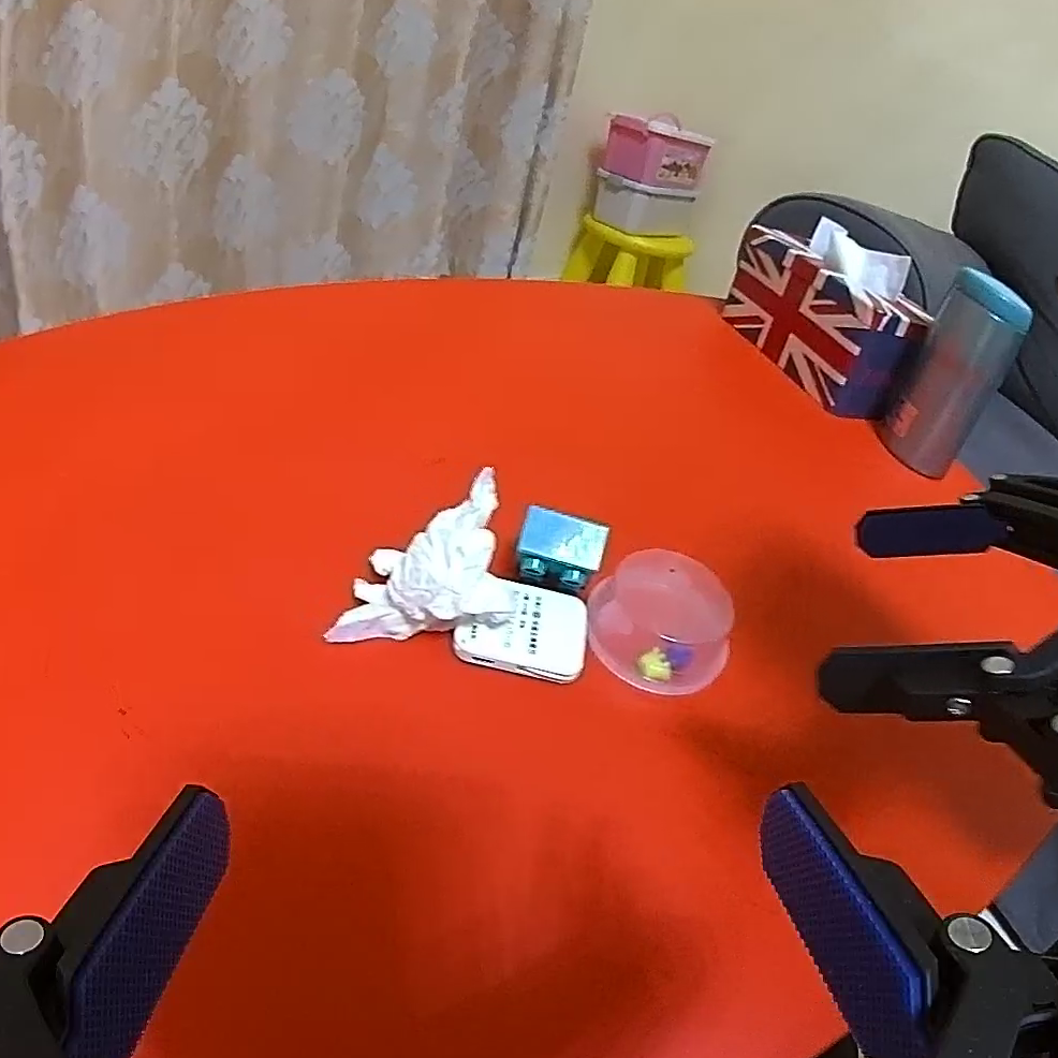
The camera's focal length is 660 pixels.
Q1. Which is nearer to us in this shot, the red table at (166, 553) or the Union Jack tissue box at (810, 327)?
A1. The closer one is the red table.

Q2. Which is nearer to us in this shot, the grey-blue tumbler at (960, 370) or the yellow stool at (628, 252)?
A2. The closer one is the grey-blue tumbler.

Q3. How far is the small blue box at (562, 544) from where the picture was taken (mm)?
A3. About 244 millimeters.

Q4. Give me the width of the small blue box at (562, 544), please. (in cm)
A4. It's about 3.2 centimeters across.

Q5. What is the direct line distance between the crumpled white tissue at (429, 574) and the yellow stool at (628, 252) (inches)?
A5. I get 59.0 inches.

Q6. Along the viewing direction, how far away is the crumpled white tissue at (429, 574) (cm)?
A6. It's roughly 21.8 centimeters from the lens.

